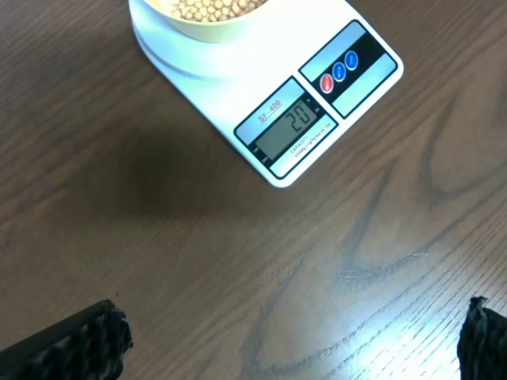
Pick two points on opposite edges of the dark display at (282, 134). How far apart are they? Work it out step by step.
Actual span: about 5.2 cm
Edges: (264, 153), (309, 108)
Span in the image = sqrt((309 - 264)^2 + (153 - 108)^2) = 64 px
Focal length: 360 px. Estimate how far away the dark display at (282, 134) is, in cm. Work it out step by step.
Depth = focal length * actual span / span in the image = 360 * 5.2 / 64 = 29.2 cm
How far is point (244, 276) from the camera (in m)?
0.295
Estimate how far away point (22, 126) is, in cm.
30.6
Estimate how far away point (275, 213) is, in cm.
30.1
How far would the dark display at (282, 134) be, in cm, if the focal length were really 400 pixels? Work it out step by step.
Depth = focal length * actual span / span in the image = 400 * 5.2 / 64 = 32.5 cm
